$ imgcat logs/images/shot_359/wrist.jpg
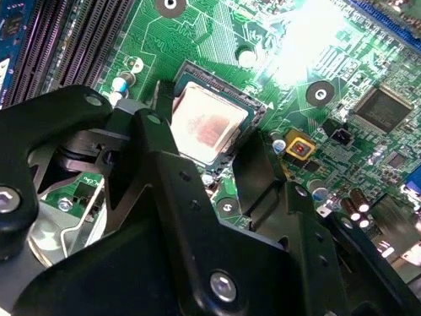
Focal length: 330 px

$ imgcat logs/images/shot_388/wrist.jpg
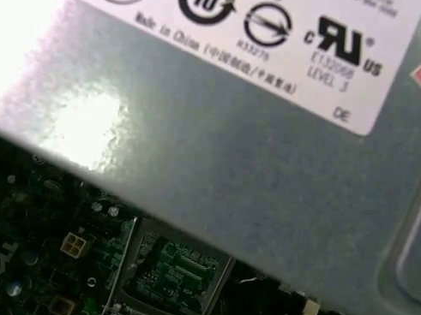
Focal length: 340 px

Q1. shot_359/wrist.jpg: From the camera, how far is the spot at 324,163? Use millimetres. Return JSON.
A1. {"result_mm": 169}

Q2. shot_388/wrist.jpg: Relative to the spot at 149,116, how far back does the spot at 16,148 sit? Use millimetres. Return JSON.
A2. {"result_mm": 140}

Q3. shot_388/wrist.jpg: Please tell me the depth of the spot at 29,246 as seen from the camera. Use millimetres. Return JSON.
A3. {"result_mm": 174}

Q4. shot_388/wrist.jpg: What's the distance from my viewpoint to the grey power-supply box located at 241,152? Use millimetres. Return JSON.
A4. {"result_mm": 40}

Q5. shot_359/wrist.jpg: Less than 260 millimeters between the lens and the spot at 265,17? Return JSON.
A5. {"result": true}

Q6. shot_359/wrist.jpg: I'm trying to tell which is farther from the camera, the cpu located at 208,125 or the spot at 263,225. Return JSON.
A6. {"result": "cpu located at 208,125"}

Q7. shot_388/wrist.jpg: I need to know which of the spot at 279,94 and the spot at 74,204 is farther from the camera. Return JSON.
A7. {"result": "spot at 74,204"}

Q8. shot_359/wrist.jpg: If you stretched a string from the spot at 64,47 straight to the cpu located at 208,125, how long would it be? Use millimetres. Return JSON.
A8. {"result_mm": 69}

